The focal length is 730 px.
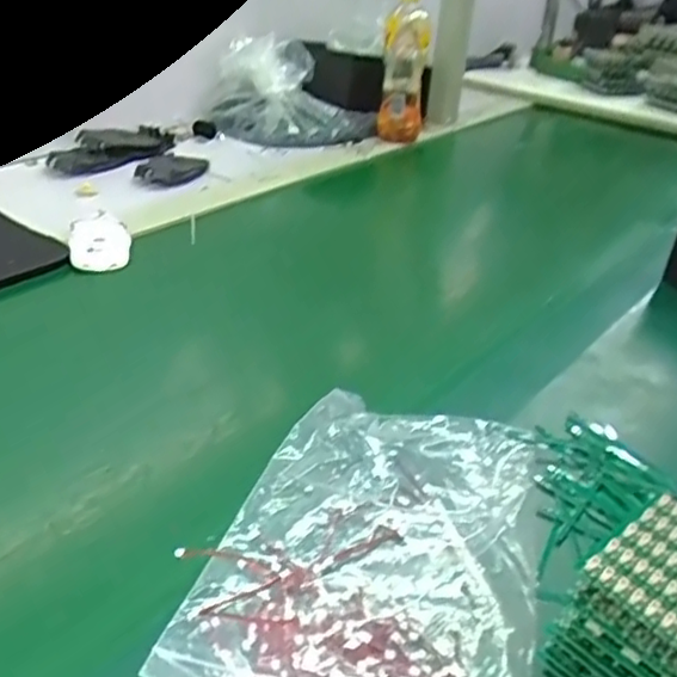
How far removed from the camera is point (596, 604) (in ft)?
1.106

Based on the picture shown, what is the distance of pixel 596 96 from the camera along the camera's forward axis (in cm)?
136.6

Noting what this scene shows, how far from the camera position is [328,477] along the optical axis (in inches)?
18.19

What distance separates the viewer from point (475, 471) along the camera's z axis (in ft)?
1.580

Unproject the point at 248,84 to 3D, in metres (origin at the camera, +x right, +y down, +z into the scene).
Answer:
(-0.140, -0.398, 1.140)

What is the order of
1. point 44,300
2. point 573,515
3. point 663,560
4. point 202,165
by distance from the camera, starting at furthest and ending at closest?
point 202,165 → point 44,300 → point 573,515 → point 663,560

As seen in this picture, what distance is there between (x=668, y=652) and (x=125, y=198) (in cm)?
76.9

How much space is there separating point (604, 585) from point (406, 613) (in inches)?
4.10

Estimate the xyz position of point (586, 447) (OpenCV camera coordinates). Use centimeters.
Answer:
(17.2, 7.5, 50.9)

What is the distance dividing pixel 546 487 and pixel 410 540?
109 millimetres

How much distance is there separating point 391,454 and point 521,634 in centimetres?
13.7

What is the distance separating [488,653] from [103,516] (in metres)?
0.230

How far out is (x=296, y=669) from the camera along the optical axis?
0.337m

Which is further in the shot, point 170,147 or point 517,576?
point 170,147

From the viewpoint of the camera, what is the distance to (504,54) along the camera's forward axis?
177.3 cm

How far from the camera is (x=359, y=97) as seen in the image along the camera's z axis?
1.136 metres

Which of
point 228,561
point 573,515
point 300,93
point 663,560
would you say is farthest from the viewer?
point 300,93

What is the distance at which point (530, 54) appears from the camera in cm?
171.8

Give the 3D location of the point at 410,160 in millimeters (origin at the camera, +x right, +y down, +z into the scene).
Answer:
(118, -294, 1207)

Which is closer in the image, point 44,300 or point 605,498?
point 605,498

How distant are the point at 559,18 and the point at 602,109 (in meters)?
0.345

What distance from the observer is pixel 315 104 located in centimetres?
111.4

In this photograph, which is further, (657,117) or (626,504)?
(657,117)
